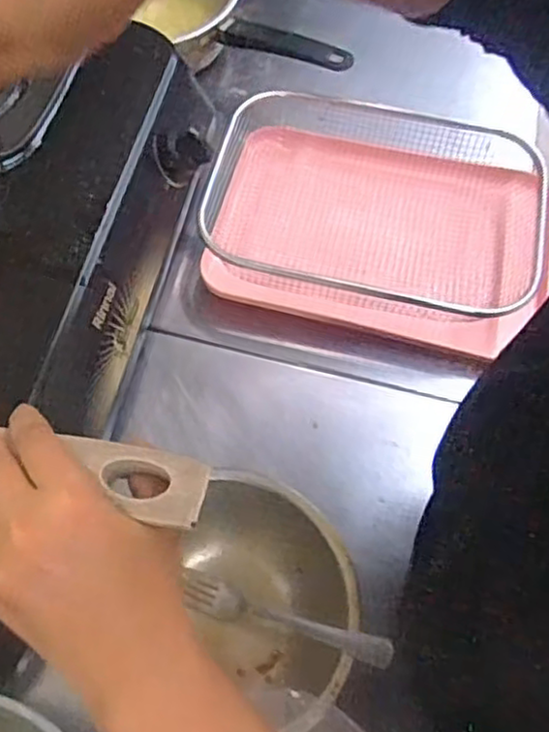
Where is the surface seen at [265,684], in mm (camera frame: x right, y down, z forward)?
(-8, 220, 481)

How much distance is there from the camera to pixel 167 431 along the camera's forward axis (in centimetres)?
58.2

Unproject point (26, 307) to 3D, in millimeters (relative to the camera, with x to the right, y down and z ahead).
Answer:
(-189, -44, 509)

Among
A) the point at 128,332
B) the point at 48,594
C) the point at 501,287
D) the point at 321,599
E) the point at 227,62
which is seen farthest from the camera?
the point at 227,62

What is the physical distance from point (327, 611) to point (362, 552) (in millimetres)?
67

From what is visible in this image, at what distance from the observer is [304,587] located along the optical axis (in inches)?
19.61

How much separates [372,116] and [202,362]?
0.293 metres

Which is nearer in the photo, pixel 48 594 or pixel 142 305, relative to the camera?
pixel 48 594

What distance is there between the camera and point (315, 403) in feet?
1.962

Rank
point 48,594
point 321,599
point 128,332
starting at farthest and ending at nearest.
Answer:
point 128,332, point 321,599, point 48,594

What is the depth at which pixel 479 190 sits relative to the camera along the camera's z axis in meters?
0.699

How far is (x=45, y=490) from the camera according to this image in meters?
0.275

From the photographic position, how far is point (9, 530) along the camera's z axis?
0.267 m

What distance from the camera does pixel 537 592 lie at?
1.203ft

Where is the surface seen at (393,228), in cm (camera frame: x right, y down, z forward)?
(11.1, -13.3, 68.2)

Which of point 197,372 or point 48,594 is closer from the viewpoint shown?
point 48,594

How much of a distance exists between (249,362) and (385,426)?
0.128 meters

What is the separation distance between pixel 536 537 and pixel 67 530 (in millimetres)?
240

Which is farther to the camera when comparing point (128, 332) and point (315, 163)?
point (315, 163)

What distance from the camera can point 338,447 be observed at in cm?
58.5

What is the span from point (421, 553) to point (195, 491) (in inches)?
5.98

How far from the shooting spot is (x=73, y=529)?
0.272m

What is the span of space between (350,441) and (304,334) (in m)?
0.101
